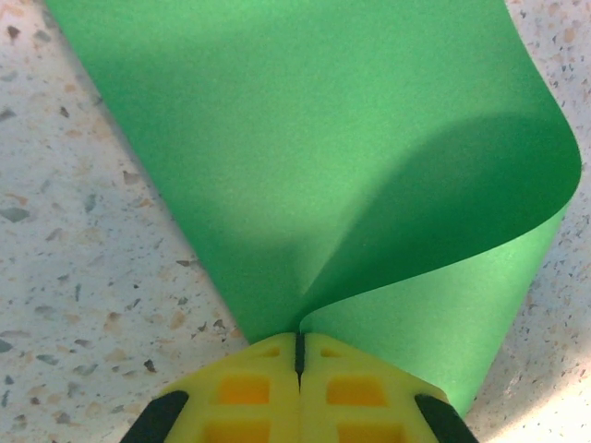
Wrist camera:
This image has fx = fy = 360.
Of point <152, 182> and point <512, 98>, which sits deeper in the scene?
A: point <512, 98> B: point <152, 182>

A

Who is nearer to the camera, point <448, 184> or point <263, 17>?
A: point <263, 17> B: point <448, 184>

A

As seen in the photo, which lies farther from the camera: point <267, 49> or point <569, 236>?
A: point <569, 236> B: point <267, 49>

A

